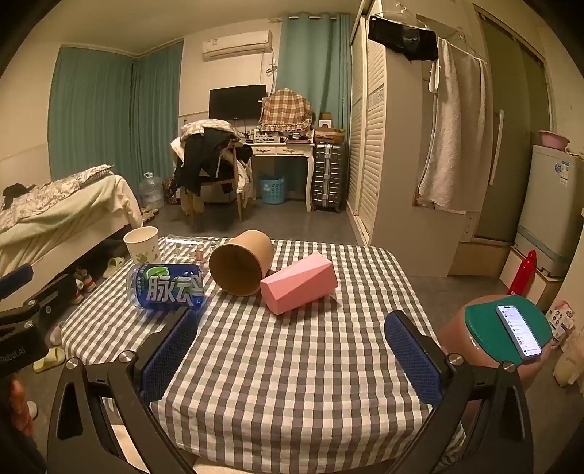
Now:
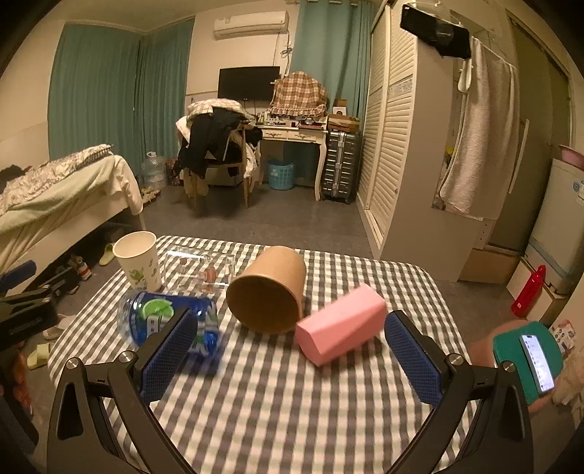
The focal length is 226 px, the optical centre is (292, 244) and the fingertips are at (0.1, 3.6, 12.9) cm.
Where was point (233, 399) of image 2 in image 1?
[209, 340]
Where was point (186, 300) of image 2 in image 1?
[179, 267]
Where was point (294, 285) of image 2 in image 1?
[259, 253]
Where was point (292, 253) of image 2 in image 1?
[261, 234]
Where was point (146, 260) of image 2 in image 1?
[149, 246]
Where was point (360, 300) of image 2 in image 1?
[310, 262]
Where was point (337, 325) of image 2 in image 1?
[289, 279]
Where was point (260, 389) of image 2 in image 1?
[231, 332]
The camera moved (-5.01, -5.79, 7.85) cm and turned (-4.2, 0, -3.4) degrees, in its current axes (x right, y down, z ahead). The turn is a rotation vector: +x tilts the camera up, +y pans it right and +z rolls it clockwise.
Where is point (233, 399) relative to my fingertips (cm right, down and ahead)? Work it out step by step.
In image 1: (209, 340)
Lens distortion: too large to triangulate
Estimated depth ≈ 17.7 cm
Right of the camera ≈ -5.8 cm
Down from the camera ≈ 15.2 cm
From the fingertips = (right, down, depth) - fingertips = (-5.8, 15.2, 17.7) - (0.1, 3.6, 12.9) = (-5.9, 11.6, 4.8) cm
If I closed now, would that point be between the fingertips? no
